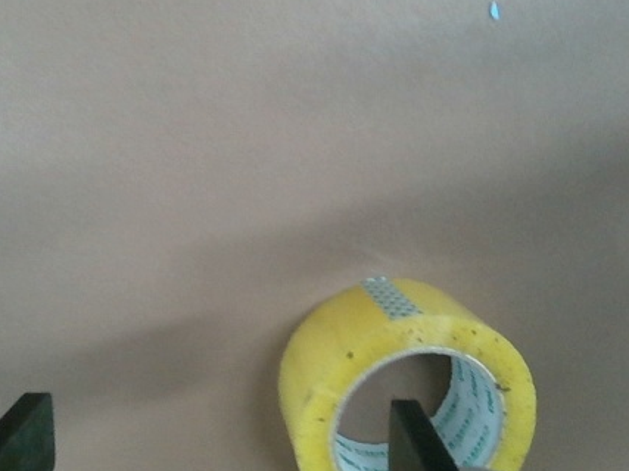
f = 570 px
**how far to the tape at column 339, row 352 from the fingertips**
around 87 millimetres

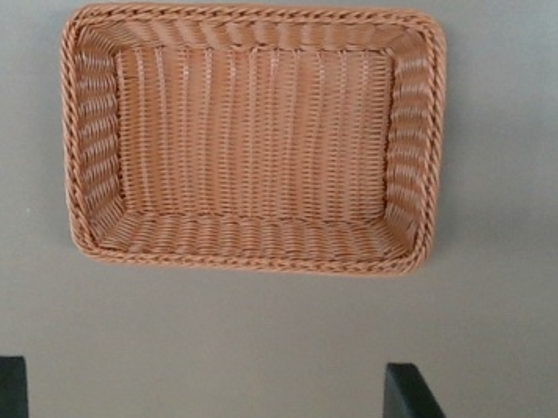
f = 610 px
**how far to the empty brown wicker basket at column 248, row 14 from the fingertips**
around 420 millimetres

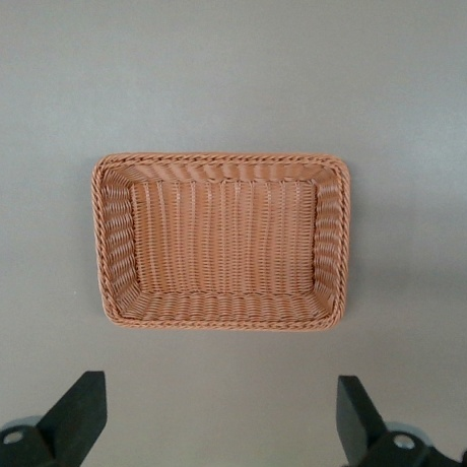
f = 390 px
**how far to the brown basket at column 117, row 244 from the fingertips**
around 446 millimetres

